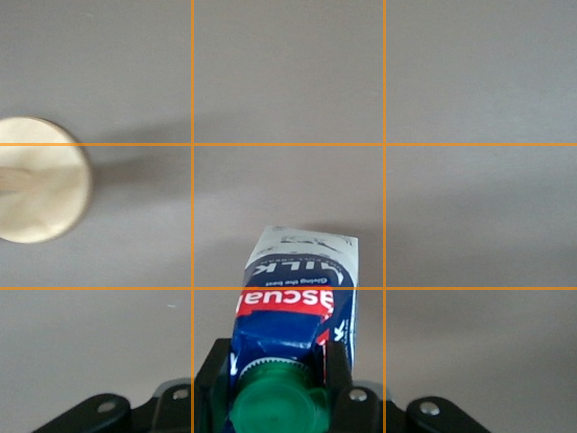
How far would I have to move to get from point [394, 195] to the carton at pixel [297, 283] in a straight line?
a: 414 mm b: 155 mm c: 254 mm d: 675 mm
c

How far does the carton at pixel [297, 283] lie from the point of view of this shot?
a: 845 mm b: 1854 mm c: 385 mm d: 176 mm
d

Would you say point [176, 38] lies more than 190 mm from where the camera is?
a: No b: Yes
b

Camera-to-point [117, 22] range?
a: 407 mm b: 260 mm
a

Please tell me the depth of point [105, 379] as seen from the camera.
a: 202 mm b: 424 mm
b

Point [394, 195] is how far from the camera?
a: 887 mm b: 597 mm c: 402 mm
c

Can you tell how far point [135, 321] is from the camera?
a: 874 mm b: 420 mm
b

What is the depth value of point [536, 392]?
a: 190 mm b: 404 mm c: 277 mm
b

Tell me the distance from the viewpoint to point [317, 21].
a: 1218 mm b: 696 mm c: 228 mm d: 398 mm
d

